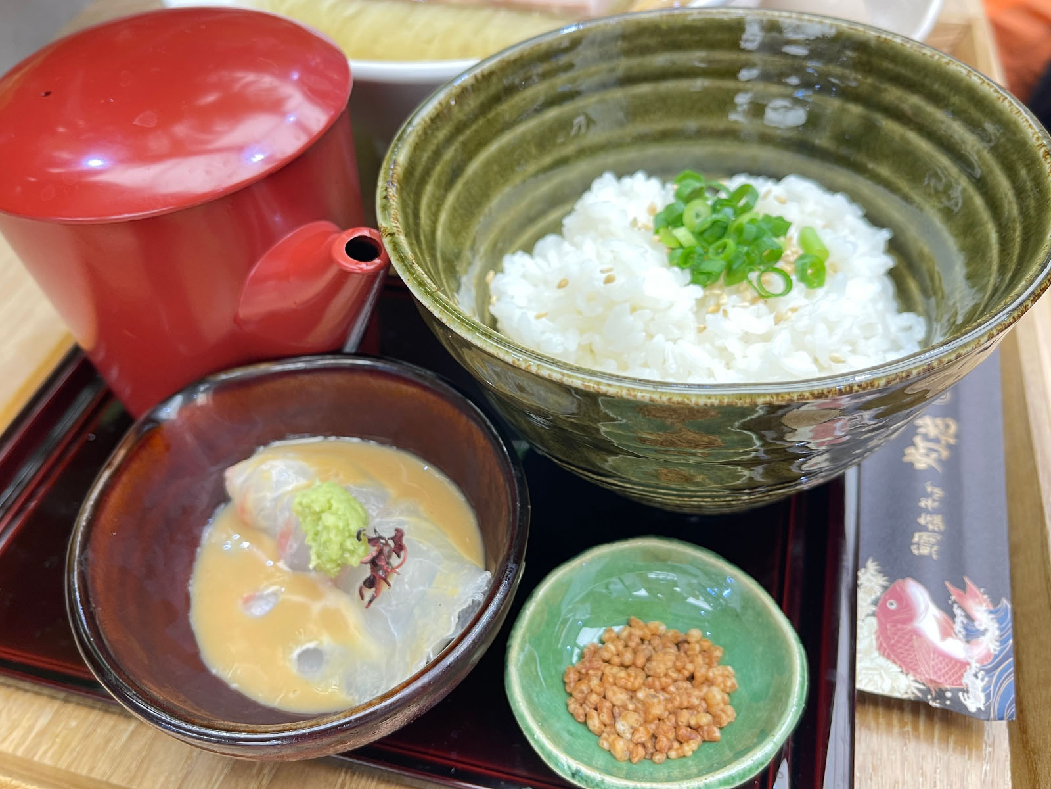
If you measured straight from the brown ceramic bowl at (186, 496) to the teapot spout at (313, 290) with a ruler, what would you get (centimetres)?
6.5 centimetres
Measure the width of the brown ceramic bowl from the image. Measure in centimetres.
11.7 centimetres
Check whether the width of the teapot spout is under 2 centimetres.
no
